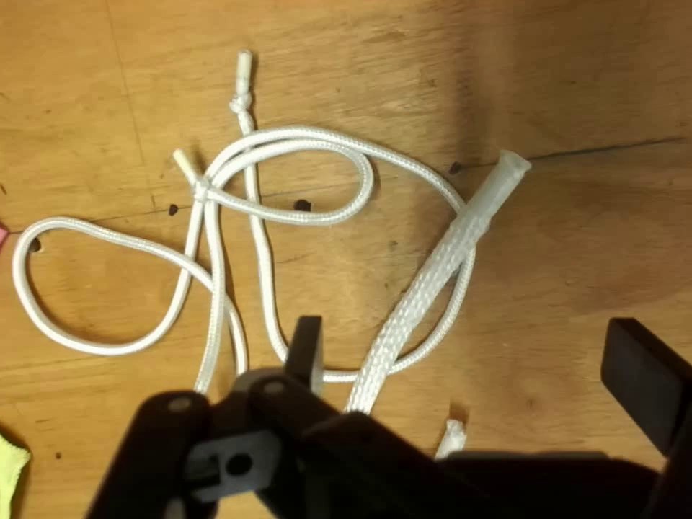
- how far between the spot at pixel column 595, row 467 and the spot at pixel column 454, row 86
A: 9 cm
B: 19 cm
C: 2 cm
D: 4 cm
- B
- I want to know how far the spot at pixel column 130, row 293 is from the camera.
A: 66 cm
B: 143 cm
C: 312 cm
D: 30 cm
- D
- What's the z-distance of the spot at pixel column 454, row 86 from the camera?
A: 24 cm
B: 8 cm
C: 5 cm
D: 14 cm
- A
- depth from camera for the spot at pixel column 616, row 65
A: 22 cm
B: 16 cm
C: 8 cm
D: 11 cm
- A
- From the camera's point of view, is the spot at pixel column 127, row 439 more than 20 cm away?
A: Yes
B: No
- B
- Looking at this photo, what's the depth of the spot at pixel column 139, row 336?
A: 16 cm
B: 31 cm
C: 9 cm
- B
